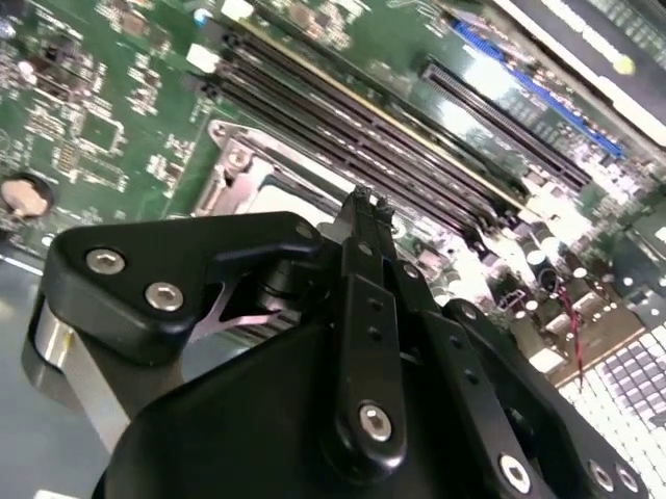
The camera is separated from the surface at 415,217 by 20.1 centimeters.
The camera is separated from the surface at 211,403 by 6.1 centimeters.
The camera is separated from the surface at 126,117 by 17.6 centimeters.
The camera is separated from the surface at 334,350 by 7.8 centimeters.
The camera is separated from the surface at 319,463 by 6.0 centimeters.
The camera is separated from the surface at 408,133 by 16.7 centimeters.
